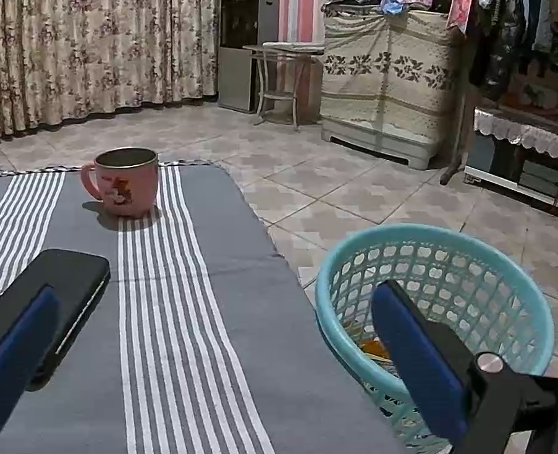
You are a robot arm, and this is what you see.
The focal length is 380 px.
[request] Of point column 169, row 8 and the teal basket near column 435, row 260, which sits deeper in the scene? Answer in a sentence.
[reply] In this photo, of point column 169, row 8 and the teal basket near column 435, row 260, the more distant one is point column 169, row 8.
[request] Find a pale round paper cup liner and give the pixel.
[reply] There isn't a pale round paper cup liner in this view.
